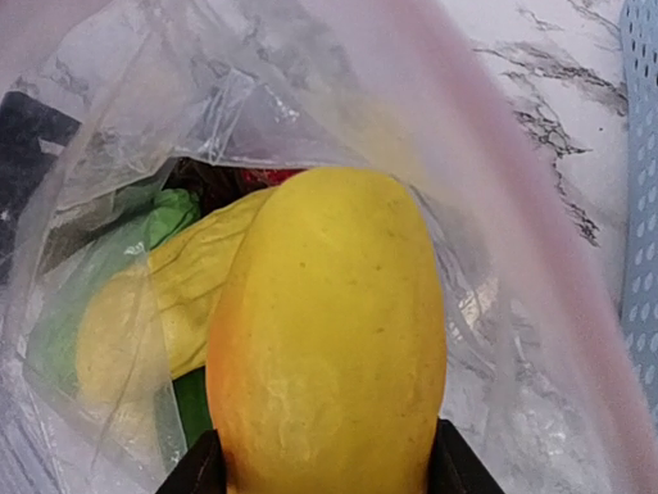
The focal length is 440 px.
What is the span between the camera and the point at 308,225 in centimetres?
8.2

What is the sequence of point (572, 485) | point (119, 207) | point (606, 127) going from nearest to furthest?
point (119, 207), point (572, 485), point (606, 127)

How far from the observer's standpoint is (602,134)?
9.15 inches

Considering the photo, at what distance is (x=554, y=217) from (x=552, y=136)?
0.166 feet

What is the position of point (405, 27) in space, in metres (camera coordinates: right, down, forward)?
(0.054, -0.149, 0.274)

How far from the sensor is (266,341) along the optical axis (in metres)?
0.08

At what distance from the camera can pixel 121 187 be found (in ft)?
0.58

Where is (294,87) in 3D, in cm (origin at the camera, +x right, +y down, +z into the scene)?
(-2.3, -10.5, 27.9)

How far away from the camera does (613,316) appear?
0.21m

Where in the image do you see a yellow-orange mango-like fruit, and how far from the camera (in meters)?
(330, 345), 0.075 meters

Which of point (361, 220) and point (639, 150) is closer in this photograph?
point (361, 220)

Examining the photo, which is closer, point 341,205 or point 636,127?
point 341,205

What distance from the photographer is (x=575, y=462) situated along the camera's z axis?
0.20 metres

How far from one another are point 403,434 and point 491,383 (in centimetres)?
17.3

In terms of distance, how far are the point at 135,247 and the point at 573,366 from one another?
23.1 centimetres

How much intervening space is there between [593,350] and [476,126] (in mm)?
149

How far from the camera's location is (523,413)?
8.58 inches

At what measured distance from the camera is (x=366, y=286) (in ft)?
0.26
